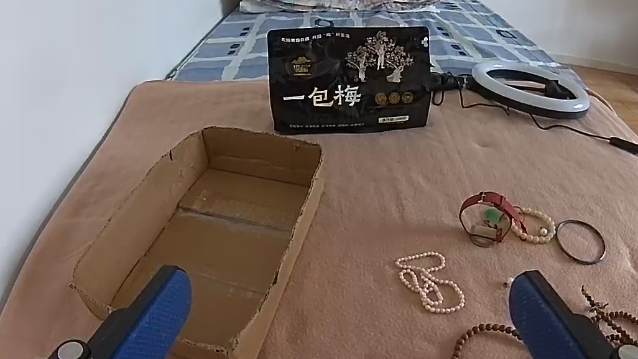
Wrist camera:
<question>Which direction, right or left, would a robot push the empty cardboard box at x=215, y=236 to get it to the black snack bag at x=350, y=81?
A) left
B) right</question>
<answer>B</answer>
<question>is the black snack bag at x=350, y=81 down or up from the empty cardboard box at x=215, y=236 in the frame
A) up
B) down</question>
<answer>A</answer>
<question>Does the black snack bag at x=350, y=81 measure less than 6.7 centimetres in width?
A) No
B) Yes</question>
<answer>A</answer>
